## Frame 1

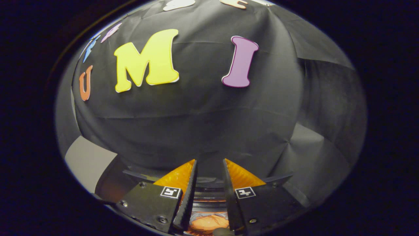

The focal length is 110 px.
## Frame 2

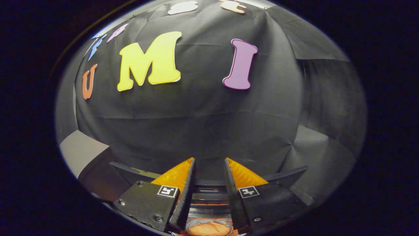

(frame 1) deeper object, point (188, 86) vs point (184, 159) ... Point (184, 159)
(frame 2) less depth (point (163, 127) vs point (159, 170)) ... Point (163, 127)
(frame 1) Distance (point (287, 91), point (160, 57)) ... 54.0 centimeters
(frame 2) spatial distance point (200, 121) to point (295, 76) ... 51.6 centimeters
